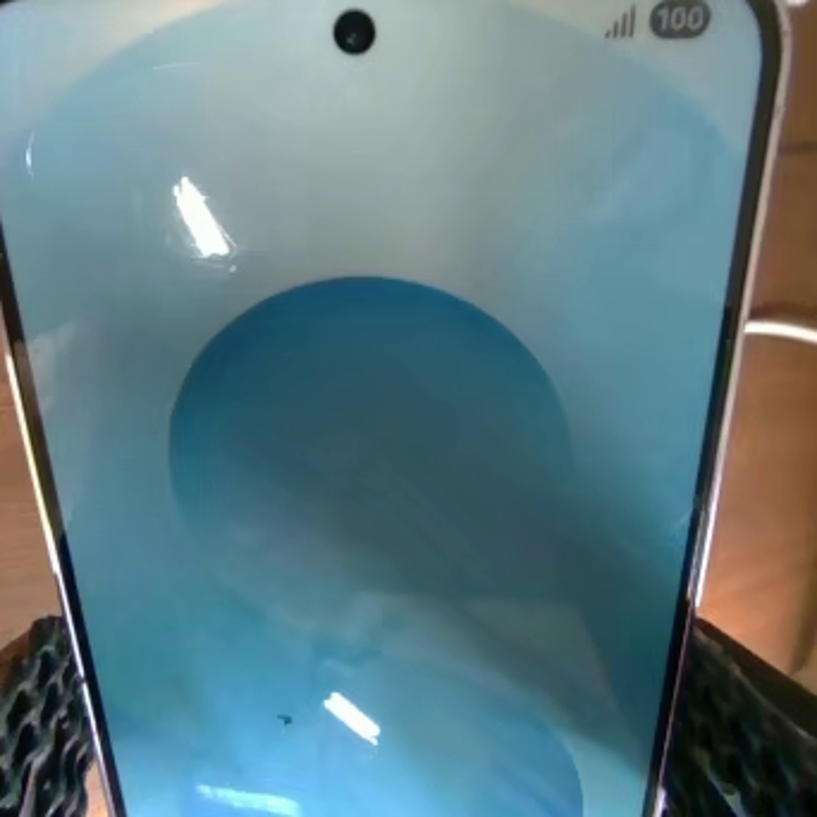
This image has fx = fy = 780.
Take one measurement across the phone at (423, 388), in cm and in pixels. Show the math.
True size ≈ 6.7 cm
Opposite edges: (15, 388), (729, 388)
Size in pixels = 729 - 15 = 714 px
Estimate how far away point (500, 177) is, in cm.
6.6
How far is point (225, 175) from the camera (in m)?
0.07
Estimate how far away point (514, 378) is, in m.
0.07
